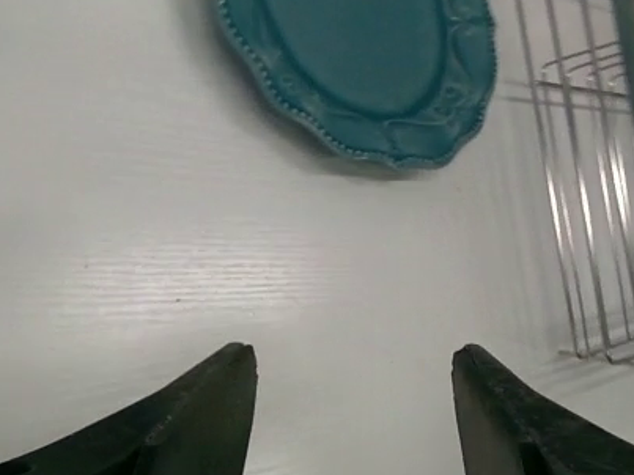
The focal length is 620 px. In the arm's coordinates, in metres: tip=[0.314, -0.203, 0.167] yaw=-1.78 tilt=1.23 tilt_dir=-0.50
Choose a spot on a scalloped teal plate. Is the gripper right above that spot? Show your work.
Scalloped teal plate: at (351, 30)
Spot straight below the gripper: (152, 393)
Gap right in the image ~ 0.087 m
Gap up in the image ~ 0.201 m
Image right, in the arm's axes = (cos(yaw), sin(yaw)) = (cos(-1.78), sin(-1.78)) = (-0.208, -0.978)
Image up, in the arm's axes = (-sin(yaw), cos(yaw)) = (0.978, -0.208)
Move = gap right * image right + gap up * image up = 0.087 * (-0.208, -0.978) + 0.201 * (0.978, -0.208) = (0.178, -0.127) m
Goal = tip + move = (0.314, -0.203) + (0.178, -0.127) = (0.492, -0.330) m
Length of the move = sqrt(0.178**2 + (-0.127)**2) = 0.219 m
Lined up (within 0.02 m)? 0.219 >= 0.02, so no
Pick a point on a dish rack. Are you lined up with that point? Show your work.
Dish rack: at (611, 187)
Spot straight below the gripper: (152, 393)
Gap right in the image ~ 0.361 m
Gap up in the image ~ 0.182 m
Image right, in the arm's axes = (cos(yaw), sin(yaw)) = (cos(-1.78), sin(-1.78)) = (-0.208, -0.978)
Image up, in the arm's axes = (-sin(yaw), cos(yaw)) = (0.978, -0.208)
Move = gap right * image right + gap up * image up = 0.361 * (-0.208, -0.978) + 0.182 * (0.978, -0.208) = (0.103, -0.391) m
Goal = tip + move = (0.314, -0.203) + (0.103, -0.391) = (0.417, -0.594) m
Length of the move = sqrt(0.103**2 + (-0.391)**2) = 0.404 m
Lined up (within 0.02 m)? 0.404 >= 0.02, so no
